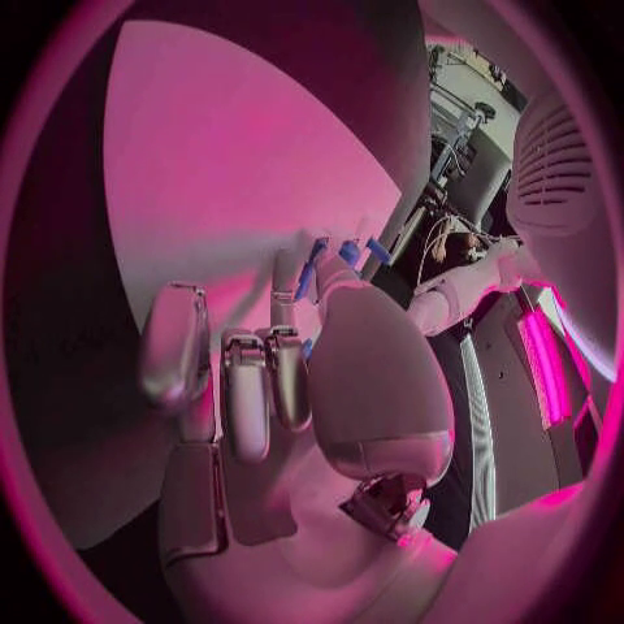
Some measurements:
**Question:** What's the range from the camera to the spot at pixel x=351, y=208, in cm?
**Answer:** Maybe 16.3 cm.

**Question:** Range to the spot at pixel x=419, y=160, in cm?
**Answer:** Close to 26.0 cm.

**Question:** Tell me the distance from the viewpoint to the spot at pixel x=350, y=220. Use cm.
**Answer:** About 17.5 cm.

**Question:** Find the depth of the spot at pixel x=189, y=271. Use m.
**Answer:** 0.070 m, roughly.

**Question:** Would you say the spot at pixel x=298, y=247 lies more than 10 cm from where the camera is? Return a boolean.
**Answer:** true

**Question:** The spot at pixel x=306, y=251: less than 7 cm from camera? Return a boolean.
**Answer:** false

